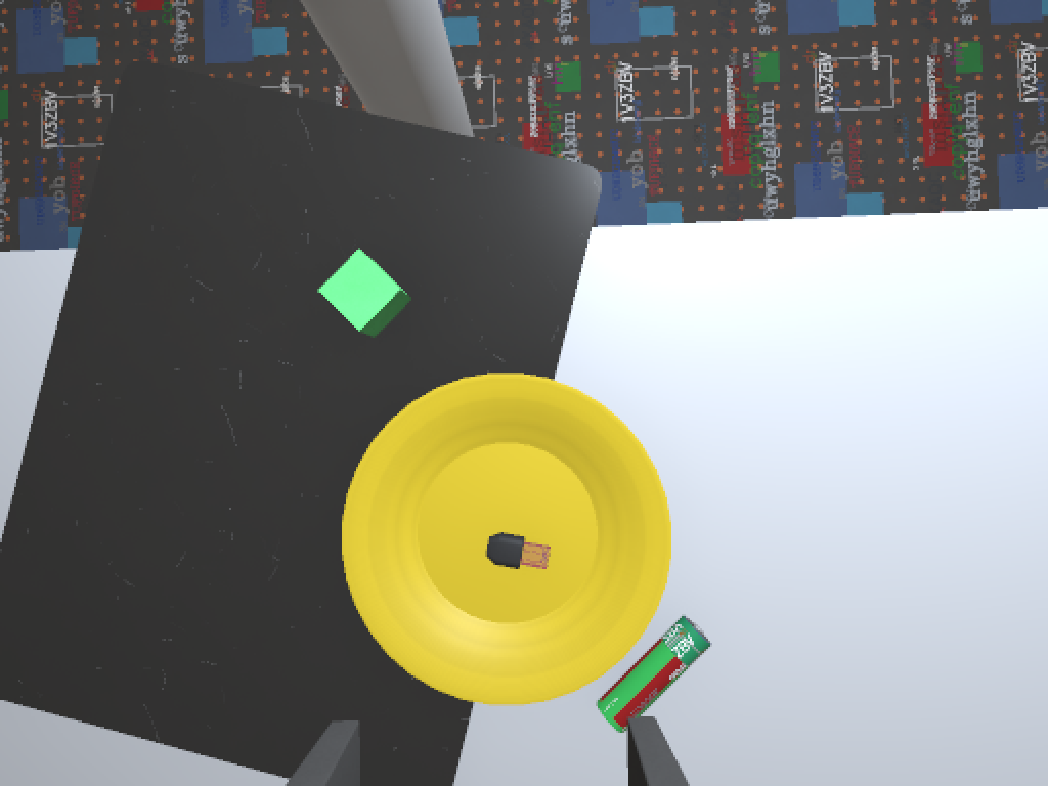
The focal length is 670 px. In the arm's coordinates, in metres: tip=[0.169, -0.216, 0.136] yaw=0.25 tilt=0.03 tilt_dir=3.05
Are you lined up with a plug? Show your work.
Plug: at (516, 551)
Where the gripper would land: (524, 553)
Error right in the image ≈ -0.004 m
Error up in the image ≈ 0.001 m
Image right, in the arm's axes = (cos(yaw), sin(yaw)) = (cos(0.25), sin(0.25)) = (0.969, 0.247)
Image up, in the arm's axes = (-sin(yaw), cos(yaw)) = (-0.247, 0.969)
Move = error right × image right + error up × image up = -0.004 × (0.969, 0.247) + 0.001 × (-0.247, 0.969) = (-0.004, 0.000) m
New position = tip + move = (0.169, -0.216) + (-0.004, 0.000) = (0.165, -0.216) m
Length of the move = √((-0.004)² + 0.000²) = 0.004 m
Lined up (within 0.02 m)? 0.004 < 0.02, so yes
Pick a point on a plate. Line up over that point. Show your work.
Plate: at (525, 488)
Where the gripper would land: (524, 553)
Error right in the image ≈ 0.001 m
Error up in the image ≈ 0.035 m
Image right, in the arm's axes = (cos(yaw), sin(yaw)) = (cos(0.25), sin(0.25)) = (0.969, 0.247)
Image up, in the arm's axes = (-sin(yaw), cos(yaw)) = (-0.247, 0.969)
Move = error right × image right + error up × image up = 0.001 × (0.969, 0.247) + 0.035 × (-0.247, 0.969) = (-0.008, 0.034) m
New position = tip + move = (0.169, -0.216) + (-0.008, 0.034) = (0.161, -0.182) m
Length of the move = √((-0.008)² + 0.034²) = 0.035 m
Lined up before the move (within 0.02 m)? 0.035 ≥ 0.02, so no
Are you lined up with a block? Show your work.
Block: at (365, 293)
Where the gripper would land: (524, 553)
Error right in the image ≈ -0.083 m
Error up in the image ≈ 0.145 m
Image right, in the arm's axes = (cos(yaw), sin(yaw)) = (cos(0.25), sin(0.25)) = (0.969, 0.247)
Image up, in the arm's axes = (-sin(yaw), cos(yaw)) = (-0.247, 0.969)
Move = error right × image right + error up × image up = -0.083 × (0.969, 0.247) + 0.145 × (-0.247, 0.969) = (-0.116, 0.120) m
New position = tip + move = (0.169, -0.216) + (-0.116, 0.120) = (0.053, -0.096) m
Length of the move = √((-0.116)² + 0.120²) = 0.167 m
Lined up (within 0.02 m)? 0.167 ≥ 0.02, so no
